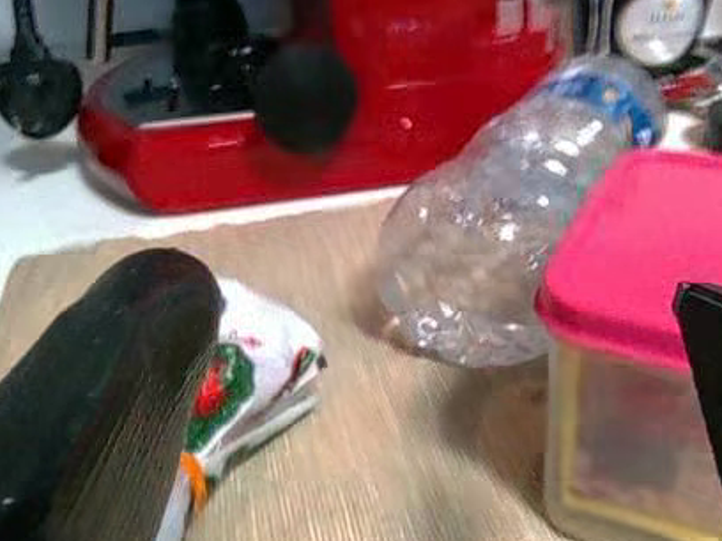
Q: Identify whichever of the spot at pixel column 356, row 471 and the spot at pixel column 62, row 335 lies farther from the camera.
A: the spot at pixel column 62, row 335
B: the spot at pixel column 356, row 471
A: B
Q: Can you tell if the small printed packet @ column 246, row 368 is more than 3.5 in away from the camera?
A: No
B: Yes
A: B
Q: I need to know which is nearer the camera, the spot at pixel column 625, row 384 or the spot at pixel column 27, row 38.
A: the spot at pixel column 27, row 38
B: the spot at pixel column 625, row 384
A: B
